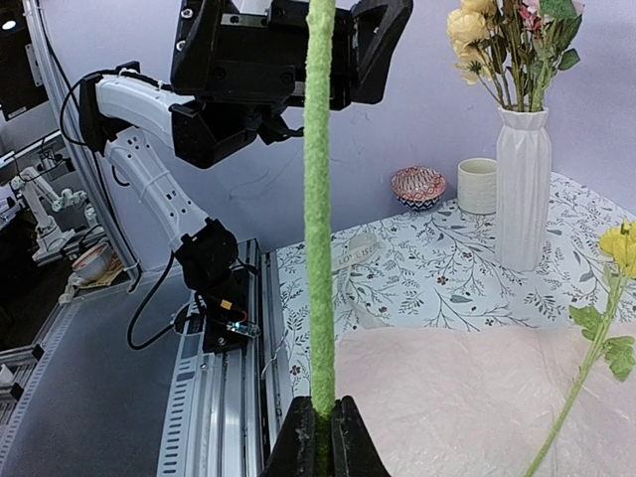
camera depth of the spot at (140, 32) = 48.5 centimeters
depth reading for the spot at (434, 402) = 31.0 centimeters
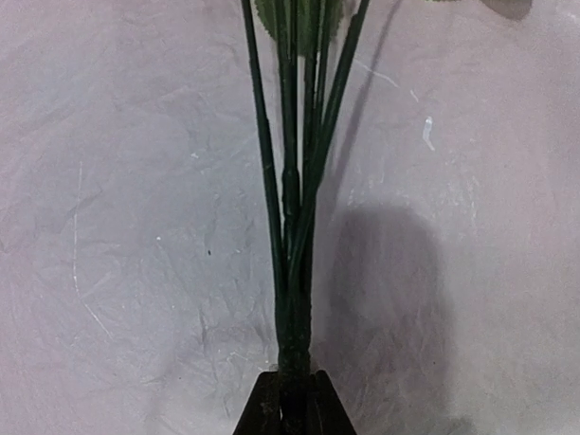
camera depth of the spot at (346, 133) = 10.0 centimeters
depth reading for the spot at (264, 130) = 10.2 centimeters
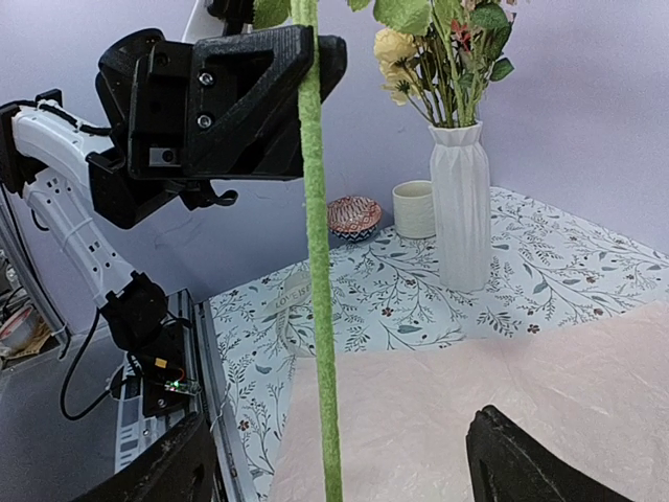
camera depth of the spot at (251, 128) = 12.9 centimeters
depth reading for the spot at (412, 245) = 64.8 centimeters
